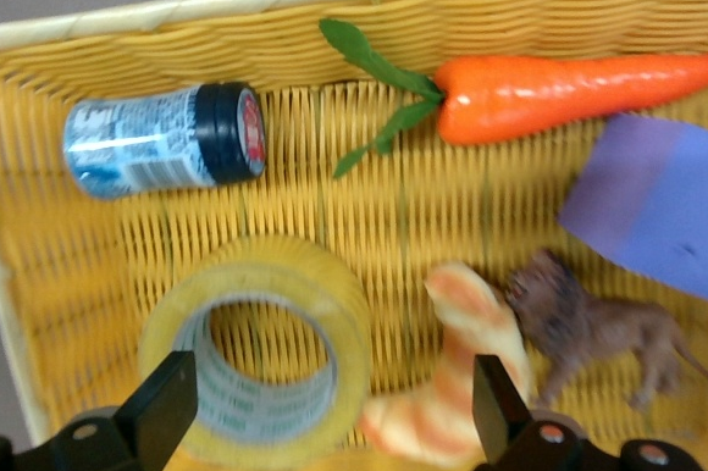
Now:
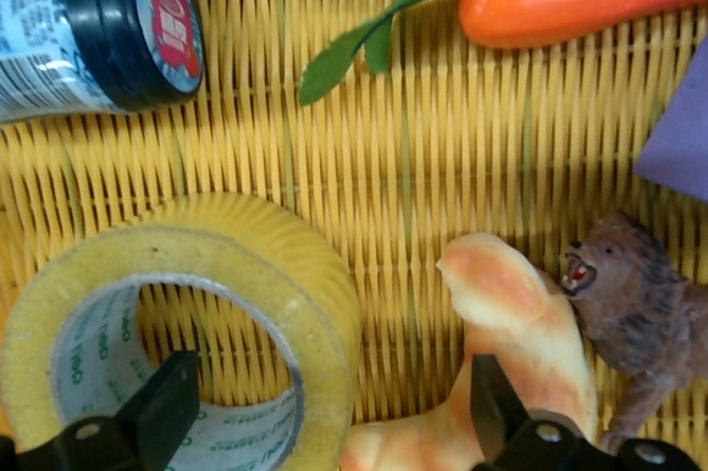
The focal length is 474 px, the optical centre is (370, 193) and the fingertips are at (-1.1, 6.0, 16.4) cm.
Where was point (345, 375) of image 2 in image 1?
[364, 360]
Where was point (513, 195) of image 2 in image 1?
[476, 236]
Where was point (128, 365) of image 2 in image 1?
[206, 355]
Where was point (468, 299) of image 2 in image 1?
[445, 309]
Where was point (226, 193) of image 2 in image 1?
[276, 233]
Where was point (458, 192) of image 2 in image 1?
[438, 233]
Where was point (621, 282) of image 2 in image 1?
[544, 298]
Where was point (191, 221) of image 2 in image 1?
[262, 259]
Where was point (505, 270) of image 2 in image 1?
[469, 290]
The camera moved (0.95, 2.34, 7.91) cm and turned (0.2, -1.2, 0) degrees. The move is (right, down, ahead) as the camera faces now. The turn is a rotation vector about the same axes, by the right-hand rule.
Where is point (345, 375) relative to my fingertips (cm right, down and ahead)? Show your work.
Same point in image 1: (364, 360)
Lens distortion: small
With the camera's turn undone = (364, 360) rotated by (-0.2, 1.2, 0) degrees = (374, 362)
Parallax in x = 374 − 345 = 29 px
Pixels from centre = 374 − 370 = 4 px
Depth = (focal length × move right − pixels from centre × move ahead) ÷ parallax = (474 × 0.95 − 4 × 7.91) ÷ 29 = (450.3 − 31.64) ÷ 29 = 418.66 ÷ 29 = 14.4 cm
Right of the camera = (x − centre x) × depth ÷ focal length = (345 − 370) × 14.4 ÷ 474 = -0.8 cm
Down from the camera = (y − centre y) × depth ÷ focal length = (375 − 193) × 14.4 ÷ 474 = 5.5 cm
Offset = (right, down, depth) − fingertips = (-0.8, 5.5, 14.4) − (-1.1, 6.0, 16.4) = (0.3, -0.5, -2.0) cm
Is that point where the fingertips would close? yes
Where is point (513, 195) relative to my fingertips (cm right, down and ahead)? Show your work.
Same point in image 1: (476, 236)
Lens distortion: small
With the camera's turn undone = (476, 236) rotated by (-0.2, 1.2, 0) degrees = (487, 238)
Parallax in y = 238 − 195 = 43 px
Pixels from centre = 238 − 193 = 45 px
Depth = (focal length × move down − pixels from centre × move ahead) ÷ parallax = (474 × 2.34 − 45 × 7.91) ÷ 43 = (1109.16 − 355.95) ÷ 43 = 753.21 ÷ 43 = 17.5 cm
Right of the camera = (x − centre x) × depth ÷ focal length = (513 − 370) × 17.5 ÷ 474 = 5.3 cm
Down from the camera = (y − centre y) × depth ÷ focal length = (195 − 193) × 17.5 ÷ 474 = 0.1 cm
Offset = (right, down, depth) − fingertips = (5.3, 0.1, 17.5) − (-1.1, 6.0, 16.4) = (6.4, -5.9, 1.1) cm
Is that point where the fingertips would close? no
